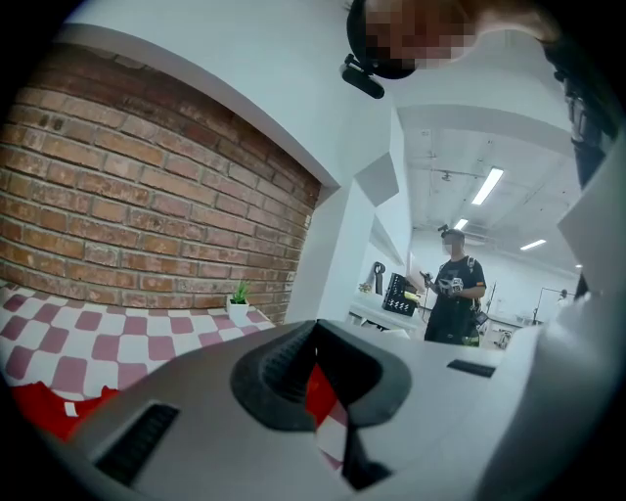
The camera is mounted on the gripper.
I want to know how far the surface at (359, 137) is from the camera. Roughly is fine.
27 in

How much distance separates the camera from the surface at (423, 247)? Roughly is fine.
185 in

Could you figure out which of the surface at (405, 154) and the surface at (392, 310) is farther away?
the surface at (405, 154)

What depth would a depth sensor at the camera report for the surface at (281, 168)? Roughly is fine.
23 in

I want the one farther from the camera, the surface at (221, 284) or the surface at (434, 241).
the surface at (434, 241)

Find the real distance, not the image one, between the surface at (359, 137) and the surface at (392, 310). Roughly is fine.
48 in

